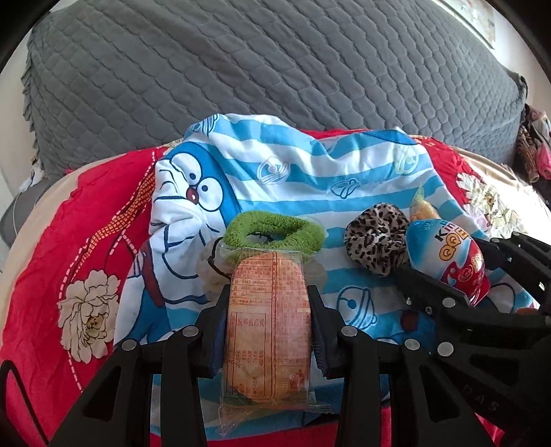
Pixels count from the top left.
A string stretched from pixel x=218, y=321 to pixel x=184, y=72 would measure 0.45 metres.
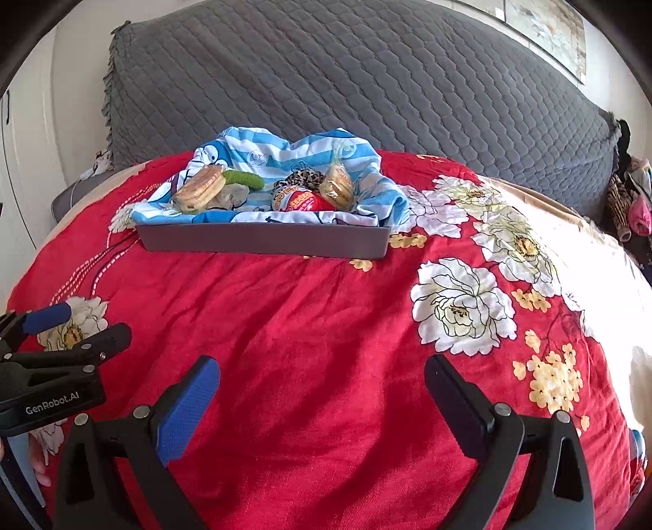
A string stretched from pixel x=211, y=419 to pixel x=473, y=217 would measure 0.37 metres.
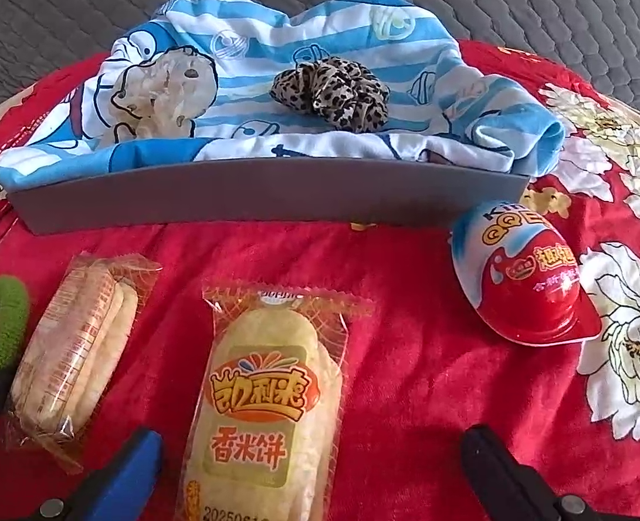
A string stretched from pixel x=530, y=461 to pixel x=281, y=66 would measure 0.34 metres.
